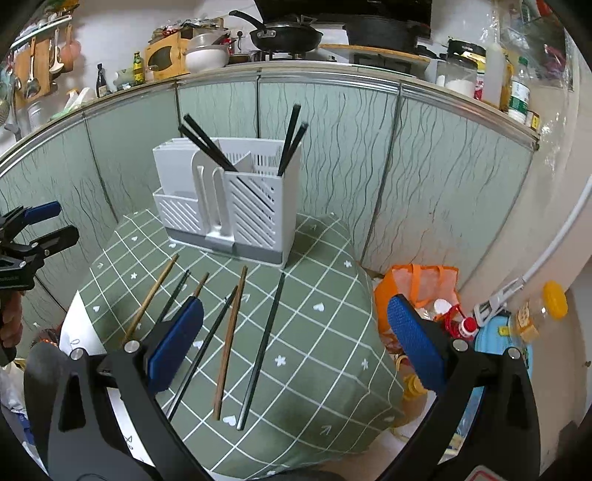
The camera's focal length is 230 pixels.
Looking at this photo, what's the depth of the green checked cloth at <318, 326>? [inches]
11.7 in.
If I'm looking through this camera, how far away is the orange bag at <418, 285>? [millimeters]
574 mm.
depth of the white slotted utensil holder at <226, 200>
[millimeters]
312 mm.
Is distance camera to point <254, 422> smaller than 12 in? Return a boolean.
True
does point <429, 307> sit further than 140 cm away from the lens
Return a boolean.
False
